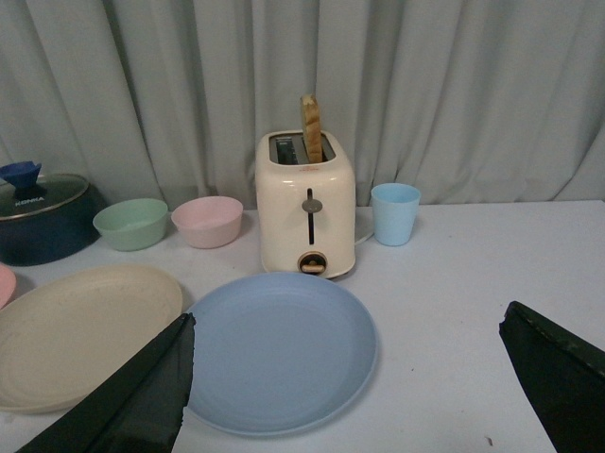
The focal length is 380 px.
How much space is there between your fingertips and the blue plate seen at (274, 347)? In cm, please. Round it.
35
